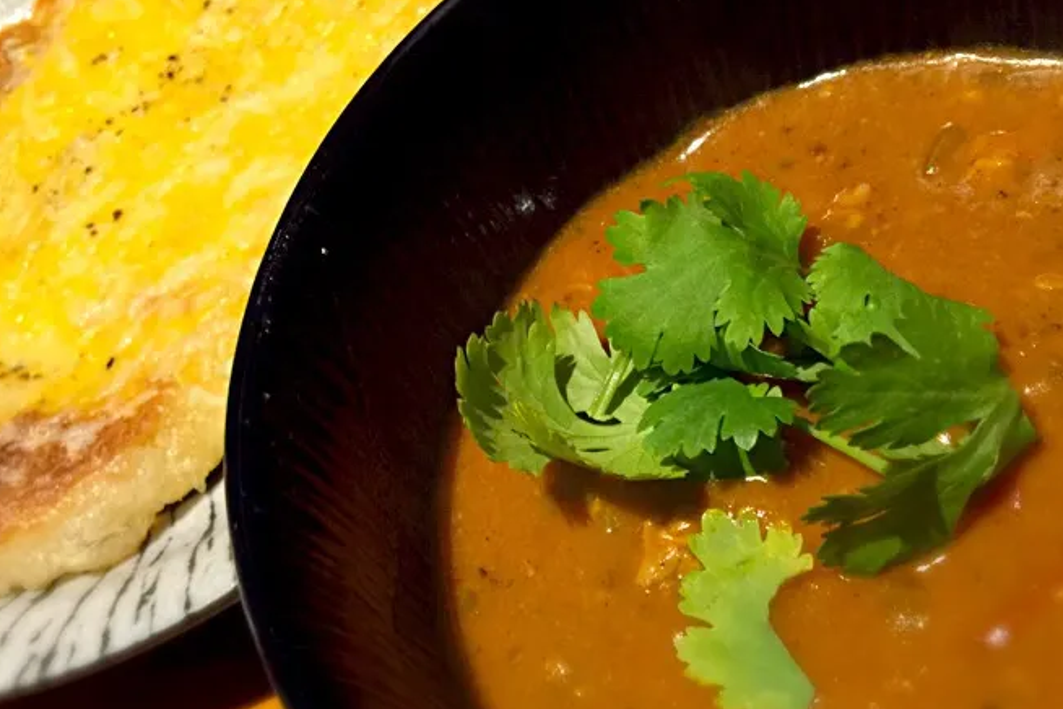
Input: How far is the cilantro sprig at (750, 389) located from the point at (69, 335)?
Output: It's about 12.0 cm.
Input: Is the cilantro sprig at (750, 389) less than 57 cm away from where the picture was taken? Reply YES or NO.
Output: YES
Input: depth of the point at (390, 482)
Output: Approximately 24.3 cm.
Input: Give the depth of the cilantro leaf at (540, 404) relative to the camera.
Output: About 24.0 cm.
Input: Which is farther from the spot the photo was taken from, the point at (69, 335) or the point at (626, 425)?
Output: My answer is the point at (69, 335).
